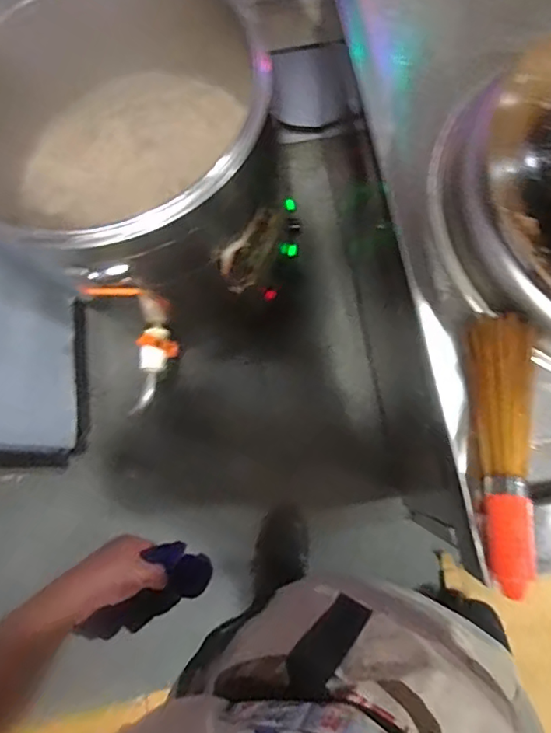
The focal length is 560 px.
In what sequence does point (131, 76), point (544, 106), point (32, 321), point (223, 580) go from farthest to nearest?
1. point (223, 580)
2. point (32, 321)
3. point (131, 76)
4. point (544, 106)

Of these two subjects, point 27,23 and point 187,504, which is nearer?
point 27,23

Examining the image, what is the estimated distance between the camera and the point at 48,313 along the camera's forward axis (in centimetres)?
126.1

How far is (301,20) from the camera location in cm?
109.2

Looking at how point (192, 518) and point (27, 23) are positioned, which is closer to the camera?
point (27, 23)

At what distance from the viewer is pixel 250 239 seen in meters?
0.999

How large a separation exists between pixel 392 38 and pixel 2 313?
2.866ft

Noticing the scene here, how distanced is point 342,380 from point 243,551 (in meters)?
0.489

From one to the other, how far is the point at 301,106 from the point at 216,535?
1.120 metres

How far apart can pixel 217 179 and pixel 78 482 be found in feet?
3.518

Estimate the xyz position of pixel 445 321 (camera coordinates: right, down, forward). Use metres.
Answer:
(0.234, -0.065, 0.750)

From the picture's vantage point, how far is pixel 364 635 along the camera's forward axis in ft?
1.657

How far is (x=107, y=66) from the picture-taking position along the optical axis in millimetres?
1071

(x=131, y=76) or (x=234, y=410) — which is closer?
(x=131, y=76)

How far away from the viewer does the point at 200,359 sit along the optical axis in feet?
5.032

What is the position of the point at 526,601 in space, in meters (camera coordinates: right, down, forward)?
(0.610, 0.549, 1.430)

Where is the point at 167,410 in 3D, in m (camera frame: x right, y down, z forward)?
(-0.276, 0.099, 1.531)

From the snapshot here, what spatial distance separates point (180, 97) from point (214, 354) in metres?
0.676

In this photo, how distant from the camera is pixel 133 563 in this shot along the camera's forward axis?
677 mm

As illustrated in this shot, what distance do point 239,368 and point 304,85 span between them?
774 millimetres

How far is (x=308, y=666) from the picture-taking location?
0.447 m

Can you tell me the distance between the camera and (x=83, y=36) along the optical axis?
1003 mm

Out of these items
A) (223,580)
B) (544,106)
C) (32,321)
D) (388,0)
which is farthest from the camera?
(223,580)
